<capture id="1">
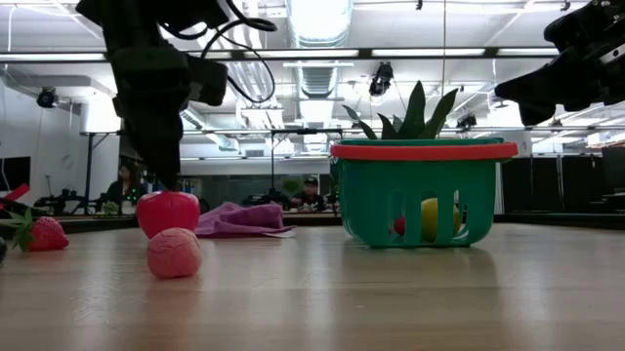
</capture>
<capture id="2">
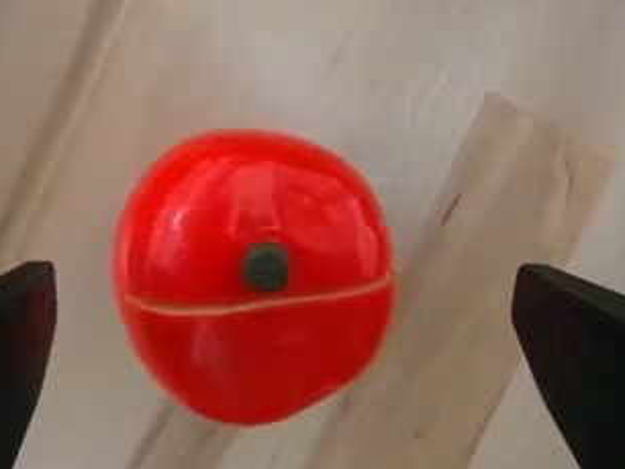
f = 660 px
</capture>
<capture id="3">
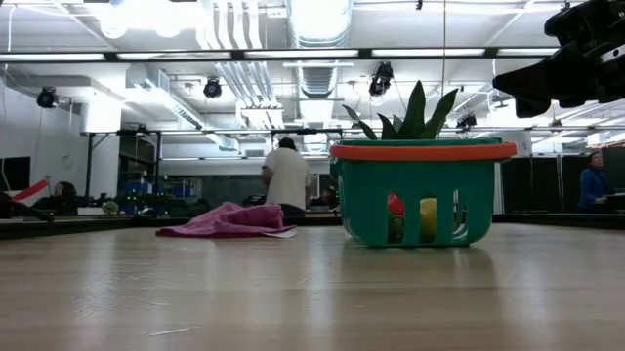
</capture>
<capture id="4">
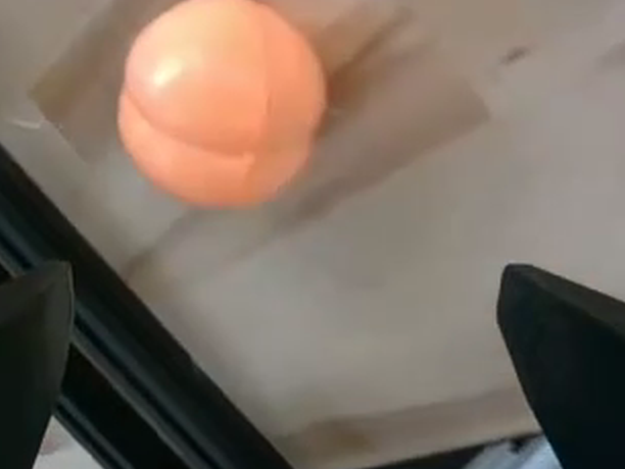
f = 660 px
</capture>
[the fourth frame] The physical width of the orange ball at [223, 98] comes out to 53 millimetres.
